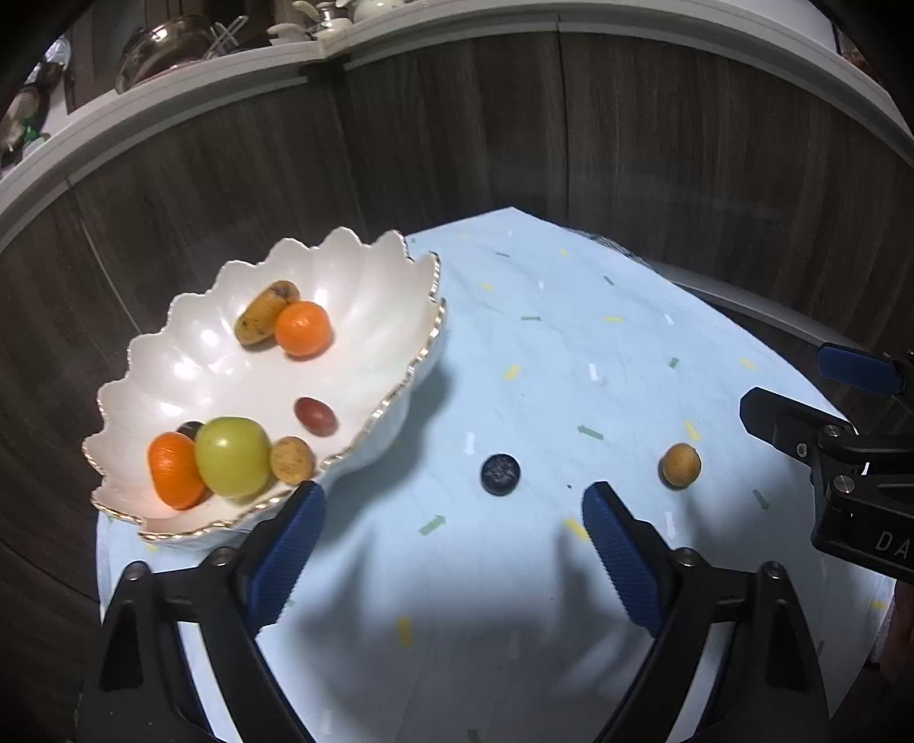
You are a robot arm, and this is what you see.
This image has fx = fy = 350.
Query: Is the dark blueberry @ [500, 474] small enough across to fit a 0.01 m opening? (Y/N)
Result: N
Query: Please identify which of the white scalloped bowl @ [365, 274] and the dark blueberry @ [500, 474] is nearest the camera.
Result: the dark blueberry
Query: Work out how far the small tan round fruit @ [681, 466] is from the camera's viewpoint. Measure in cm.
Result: Roughly 14.9 cm.
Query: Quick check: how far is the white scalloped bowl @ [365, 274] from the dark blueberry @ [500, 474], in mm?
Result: Just about 198 mm.
